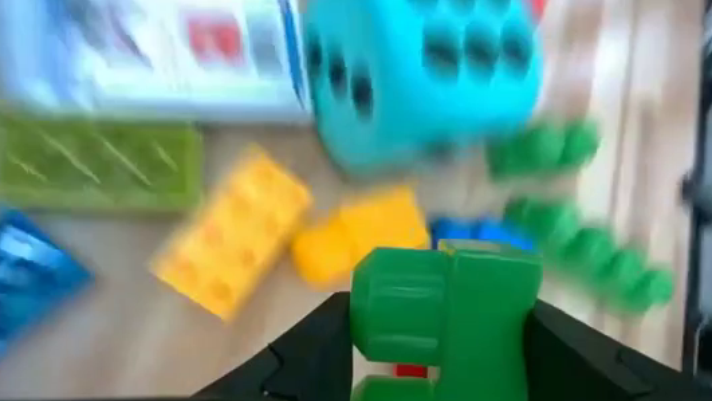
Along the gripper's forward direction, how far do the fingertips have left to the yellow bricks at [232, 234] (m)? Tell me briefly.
I'd say 0.065 meters.
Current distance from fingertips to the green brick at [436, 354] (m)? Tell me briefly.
The gap is 0.020 meters.
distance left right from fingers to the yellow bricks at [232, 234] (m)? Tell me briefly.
Probably 0.075 meters to the left.
